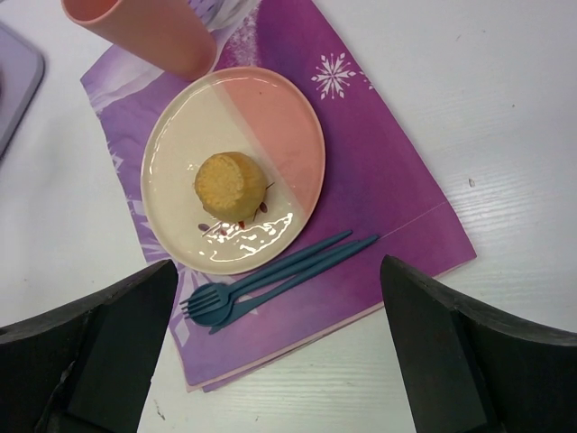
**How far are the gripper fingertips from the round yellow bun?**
It measures 17.5 cm.

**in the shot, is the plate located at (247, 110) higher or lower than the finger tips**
In the shot, the plate located at (247, 110) appears higher than the finger tips.

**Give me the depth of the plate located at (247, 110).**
35.5 cm, roughly.

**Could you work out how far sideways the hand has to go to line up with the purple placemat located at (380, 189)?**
8.1 cm right, more or less.

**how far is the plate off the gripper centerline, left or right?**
Close to 3.6 cm left.

